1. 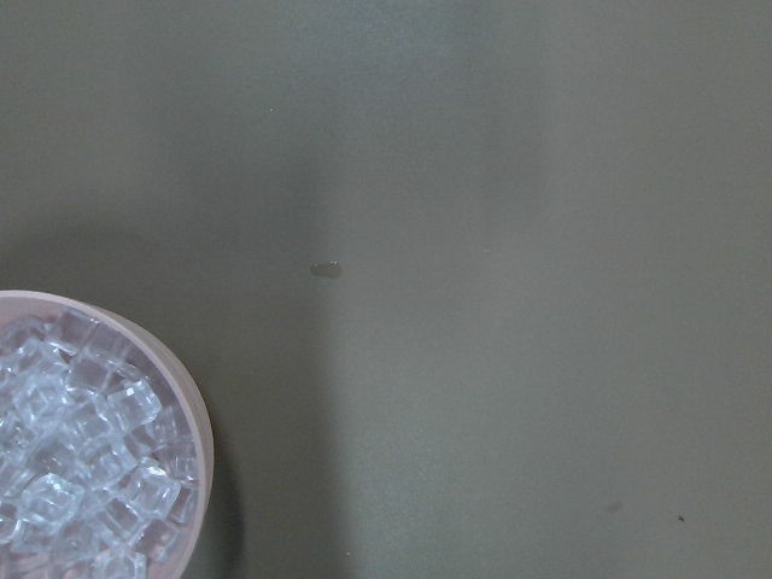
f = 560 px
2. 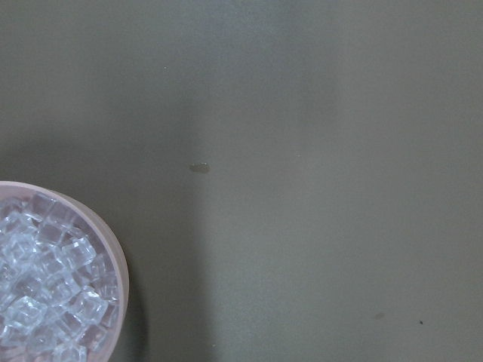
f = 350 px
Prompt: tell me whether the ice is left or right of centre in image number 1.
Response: left

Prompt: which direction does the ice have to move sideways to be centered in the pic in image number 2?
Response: right

